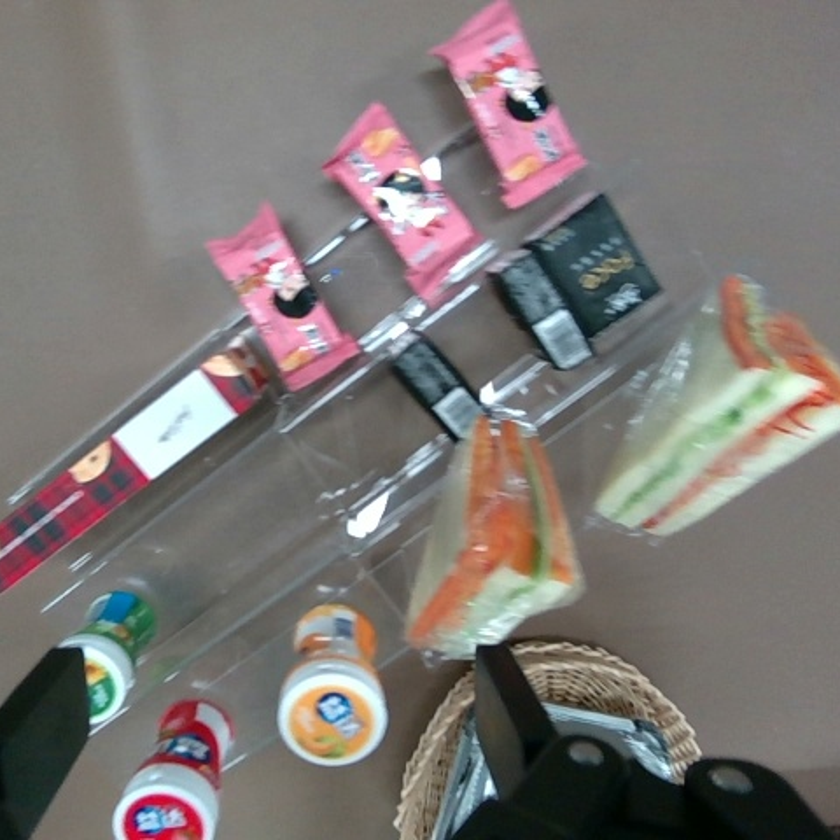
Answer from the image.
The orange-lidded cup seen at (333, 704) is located 212 mm from the end effector's fingertips.
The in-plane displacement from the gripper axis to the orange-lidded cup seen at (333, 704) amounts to 11 mm right and 116 mm down.
